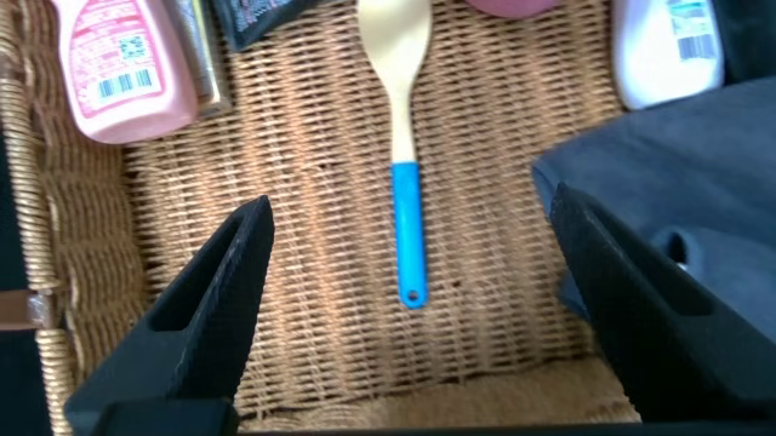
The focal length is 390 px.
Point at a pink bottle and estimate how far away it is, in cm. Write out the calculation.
Position in the image: (121, 67)
Endpoints: (65, 77), (181, 53)
Apparent size = √((181 − 65)² + (77 − 53)²) = 118 px
Real size ≈ 5.2 cm
Depth = focal length × real size ÷ apparent size = 390 × 5.2 ÷ 118 = 17.2 cm
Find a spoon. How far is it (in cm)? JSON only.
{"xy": [405, 182], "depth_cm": 21.2}
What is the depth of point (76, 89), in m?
0.176
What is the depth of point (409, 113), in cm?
22.2
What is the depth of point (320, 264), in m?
0.224
